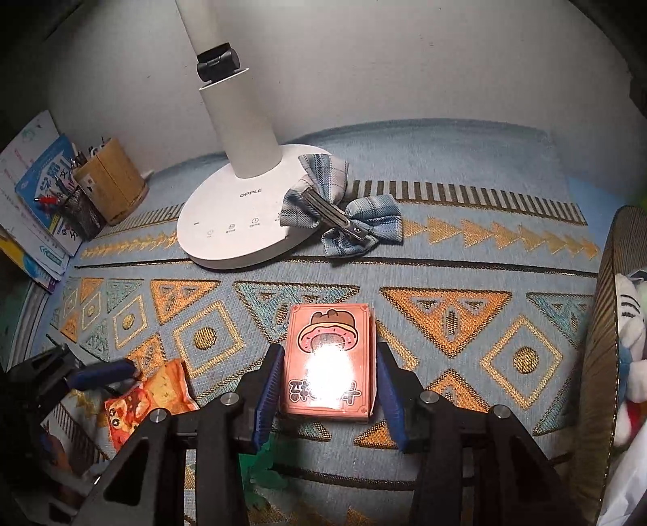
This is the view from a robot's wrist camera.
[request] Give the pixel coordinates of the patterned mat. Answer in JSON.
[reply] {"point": [465, 251]}
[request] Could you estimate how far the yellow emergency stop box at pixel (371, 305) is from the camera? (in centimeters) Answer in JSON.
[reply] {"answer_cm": null}
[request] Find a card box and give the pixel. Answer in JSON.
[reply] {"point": [330, 360]}
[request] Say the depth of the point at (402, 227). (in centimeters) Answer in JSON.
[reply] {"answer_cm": 17}
